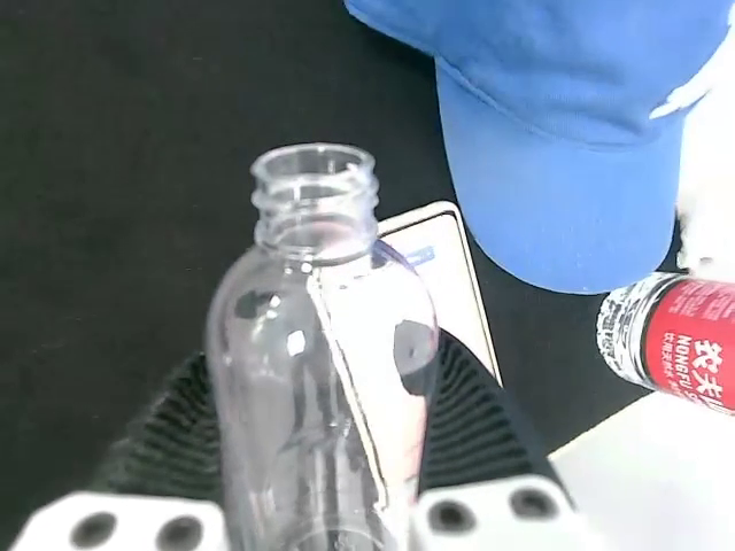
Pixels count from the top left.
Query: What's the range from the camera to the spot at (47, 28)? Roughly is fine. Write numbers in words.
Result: Seven inches.
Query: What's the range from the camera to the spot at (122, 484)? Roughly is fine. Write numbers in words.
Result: Three inches.
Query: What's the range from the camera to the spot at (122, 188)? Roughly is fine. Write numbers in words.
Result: Eight inches.
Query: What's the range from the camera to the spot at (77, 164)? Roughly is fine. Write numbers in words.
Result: Seven inches.
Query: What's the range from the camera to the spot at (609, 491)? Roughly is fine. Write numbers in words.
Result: Eleven inches.
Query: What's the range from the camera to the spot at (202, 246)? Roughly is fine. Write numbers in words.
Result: Eight inches.
